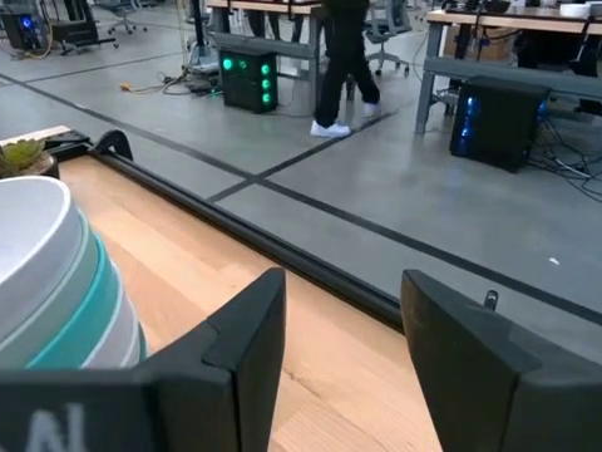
- point-to-point distance the surface at (514,106)–the surface at (448,386): 294 cm
- the surface at (366,205) ↔ the surface at (577,227) distance: 113 cm
- the surface at (366,205) depth: 237 cm
